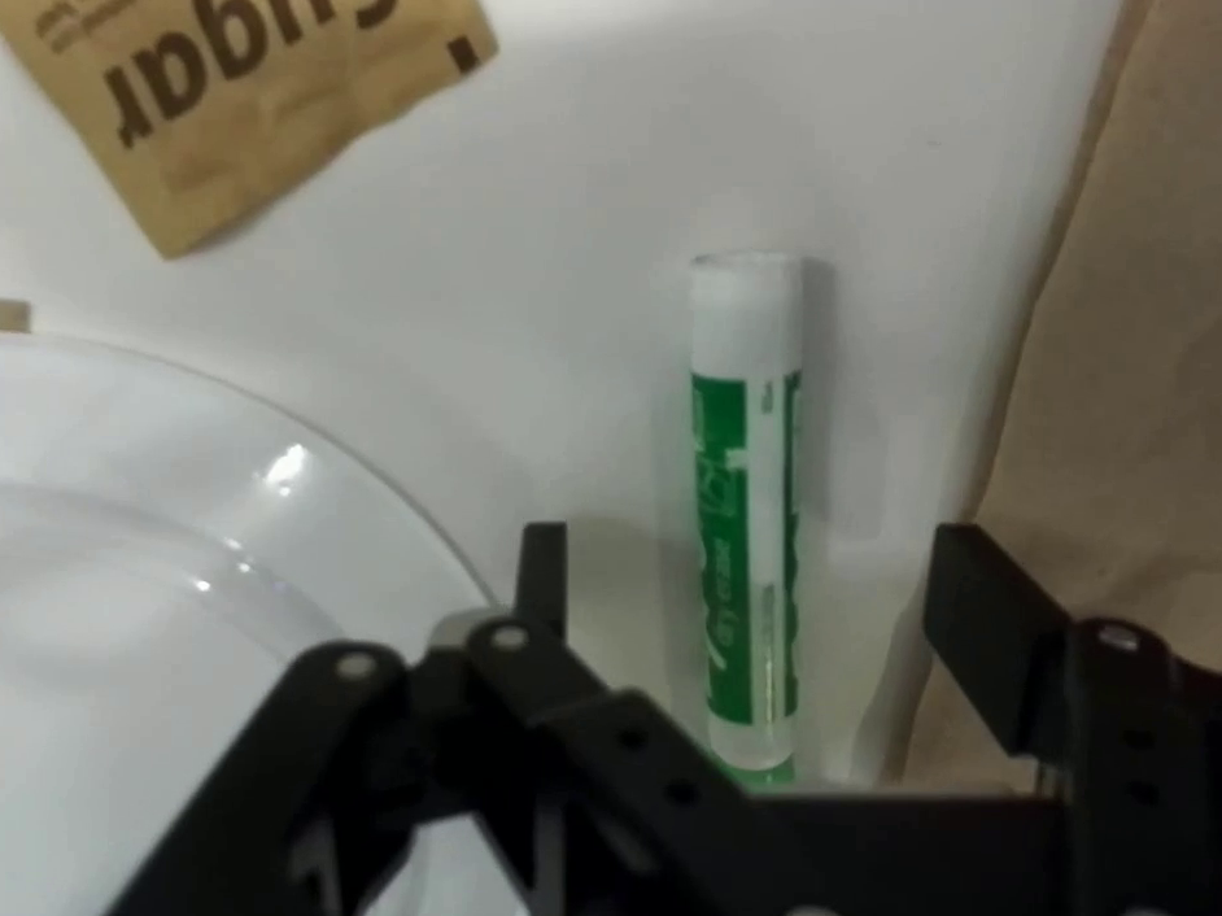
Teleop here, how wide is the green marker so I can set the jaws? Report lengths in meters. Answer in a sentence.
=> I'd say 0.017 m.
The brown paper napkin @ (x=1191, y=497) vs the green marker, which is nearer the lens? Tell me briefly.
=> Closer: the green marker
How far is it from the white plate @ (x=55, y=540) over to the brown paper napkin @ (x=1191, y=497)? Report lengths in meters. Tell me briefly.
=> 0.209 m
